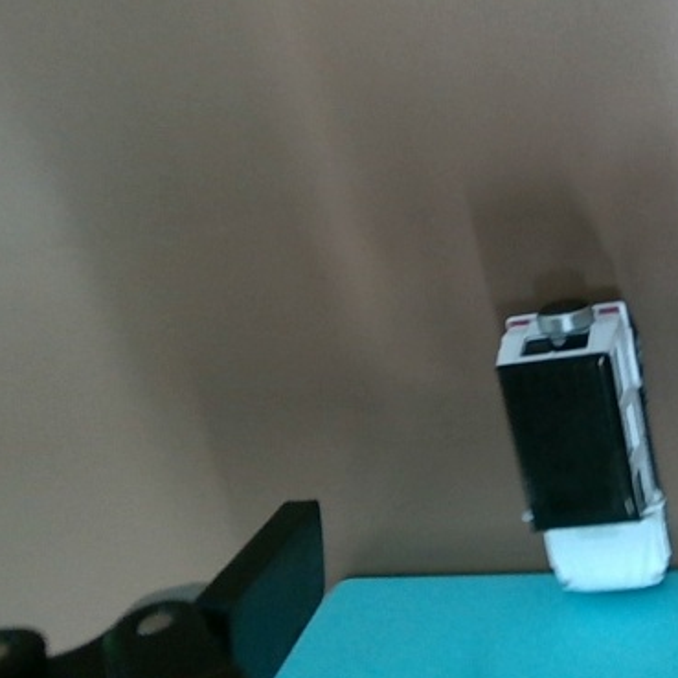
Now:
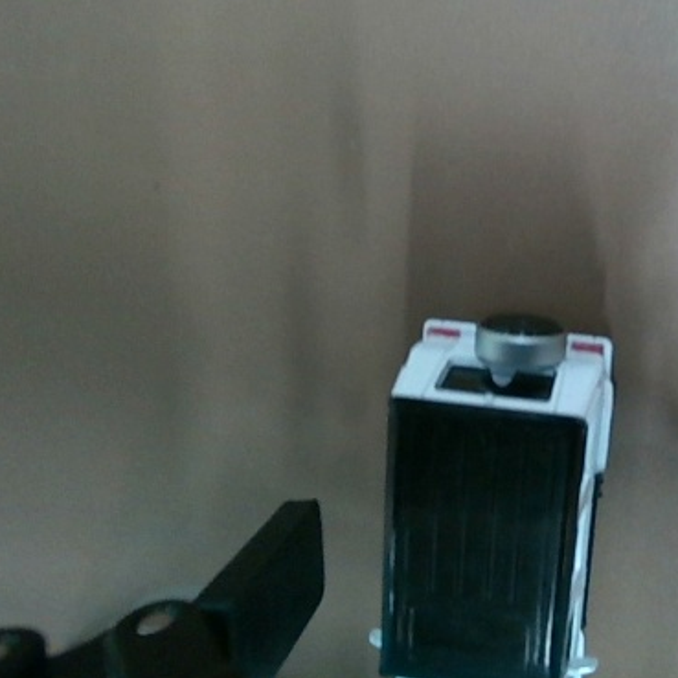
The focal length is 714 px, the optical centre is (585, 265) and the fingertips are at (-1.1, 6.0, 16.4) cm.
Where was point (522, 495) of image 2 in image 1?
[584, 405]
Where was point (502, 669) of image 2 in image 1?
[603, 511]
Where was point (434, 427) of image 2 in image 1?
[525, 378]
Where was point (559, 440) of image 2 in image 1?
[597, 368]
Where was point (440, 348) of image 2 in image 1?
[518, 332]
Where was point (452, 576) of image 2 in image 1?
[559, 461]
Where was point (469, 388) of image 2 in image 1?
[540, 351]
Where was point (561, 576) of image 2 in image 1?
[620, 447]
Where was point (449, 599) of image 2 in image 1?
[560, 475]
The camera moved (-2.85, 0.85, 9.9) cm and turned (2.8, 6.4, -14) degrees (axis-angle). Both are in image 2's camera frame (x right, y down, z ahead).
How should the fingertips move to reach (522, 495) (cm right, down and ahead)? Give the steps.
Match in image 1: (584, 405)
Lens distortion: small
With the camera's turn undone = (584, 405) rotated by (-2.8, -6.4, 14) degrees = (465, 428)
Parallax in y = 428 - 495 = -67 px
Pixels from centre = 428 - 265 = 163 px
Depth = (focal length × move down - pixels from centre × move ahead) / parallax = (714 × 0.85 - 163 × 9.9) / (-67) = (606.9 - 1613.7) / (-67) = -1006.8 / (-67) = 15.0 cm
Right of the camera = (x - centre x) × depth / focal length = (522 - 585) × 15.0 / 714 = -1.3 cm
Down from the camera = (y - centre y) × depth / focal length = (495 - 265) × 15.0 / 714 = 4.8 cm
From the fingertips = (right, down, depth) - fingertips = (-1.3, 4.8, 15.0) - (-1.1, 6.0, 16.4) = (-0.2, -1.2, -1.4) cm
If I closed now, would that point be between the fingertips? maybe
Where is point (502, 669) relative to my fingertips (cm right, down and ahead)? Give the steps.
Match in image 1: (603, 511)
Lens distortion: small
With the camera's turn undone = (603, 511) rotated by (-2.8, -6.4, 14) degrees = (457, 540)
Parallax in y = 540 - 669 = -129 px
Pixels from centre = 540 - 265 = 275 px
Depth = (focal length × move down - pixels from centre × move ahead) / parallax = (714 × 0.85 - 275 × 9.9) / (-129) = (606.9 - 2722.5) / (-129) = -2115.6 / (-129) = 16.4 cm
Right of the camera = (x - centre x) × depth / focal length = (502 - 585) × 16.4 / 714 = -1.9 cm
Down from the camera = (y - centre y) × depth / focal length = (669 - 265) × 16.4 / 714 = 9.3 cm
From the fingertips = (right, down, depth) - fingertips = (-1.9, 9.3, 16.4) - (-1.1, 6.0, 16.4) = (-0.8, 3.3, 0.0) cm
If I closed now, would that point be between the fingertips? no
